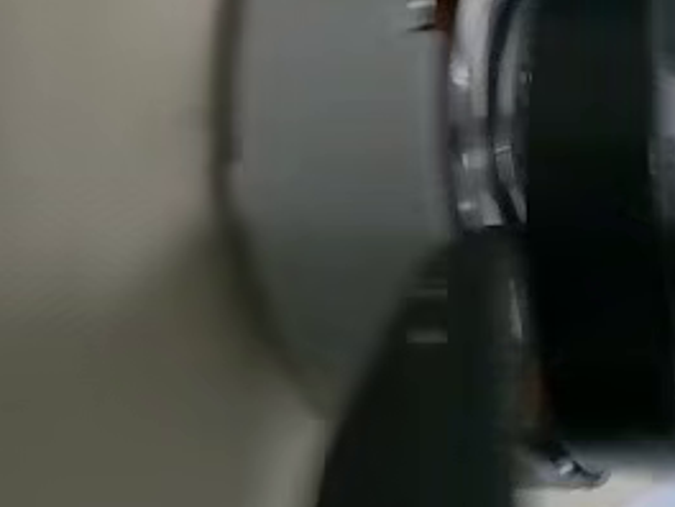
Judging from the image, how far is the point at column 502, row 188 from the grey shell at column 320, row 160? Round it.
About 0.02 meters.
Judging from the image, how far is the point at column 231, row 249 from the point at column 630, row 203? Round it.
About 0.04 meters.
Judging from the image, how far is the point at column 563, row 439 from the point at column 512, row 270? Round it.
About 0.03 meters.
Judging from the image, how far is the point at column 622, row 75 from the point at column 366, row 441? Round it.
About 0.05 meters.
